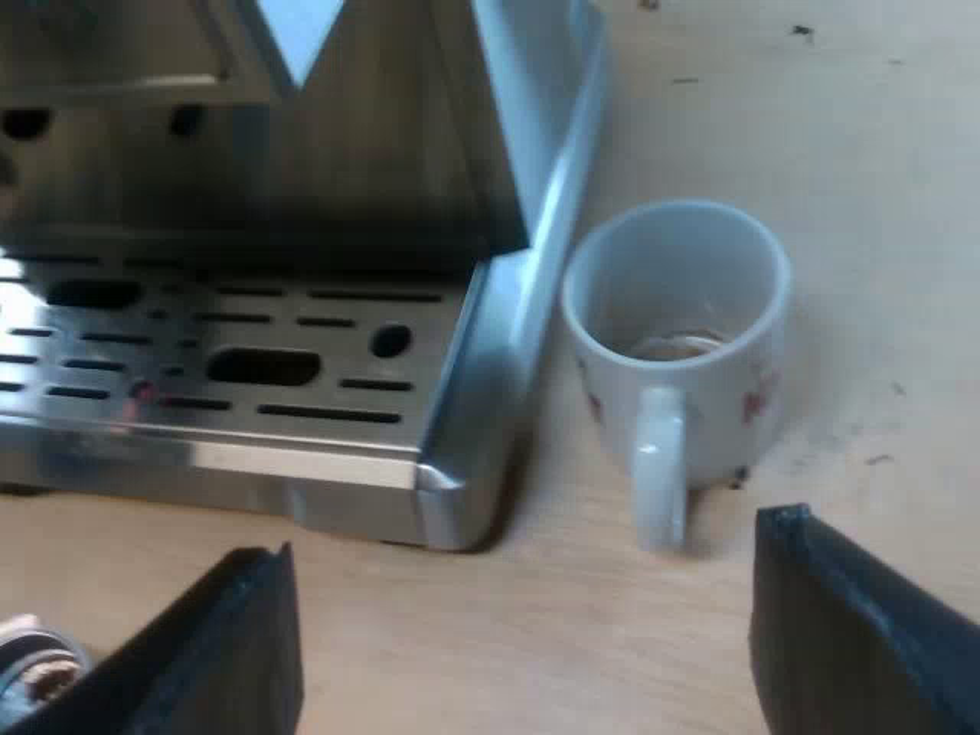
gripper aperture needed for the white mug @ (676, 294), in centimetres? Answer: Around 7.6 cm, I'd say.
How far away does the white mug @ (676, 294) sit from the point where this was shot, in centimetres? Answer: I'd estimate 39.3 cm.
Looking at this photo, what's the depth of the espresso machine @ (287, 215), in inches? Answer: 17.5 in, roughly.
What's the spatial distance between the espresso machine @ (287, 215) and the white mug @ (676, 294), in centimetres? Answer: Roughly 18.7 cm in a straight line.
